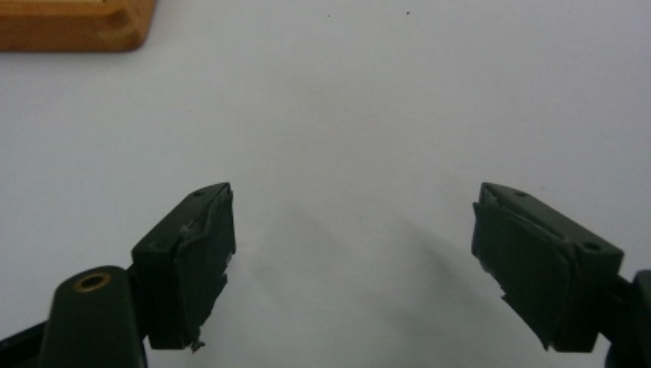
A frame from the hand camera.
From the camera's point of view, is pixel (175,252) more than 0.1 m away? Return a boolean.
False
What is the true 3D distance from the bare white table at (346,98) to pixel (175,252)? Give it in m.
0.109 m
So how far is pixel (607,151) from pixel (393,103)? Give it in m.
0.096 m
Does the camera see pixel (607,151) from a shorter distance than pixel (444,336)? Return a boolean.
False
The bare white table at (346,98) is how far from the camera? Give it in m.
0.151 m
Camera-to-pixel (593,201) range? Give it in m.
0.134 m
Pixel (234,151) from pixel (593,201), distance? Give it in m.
0.147 m
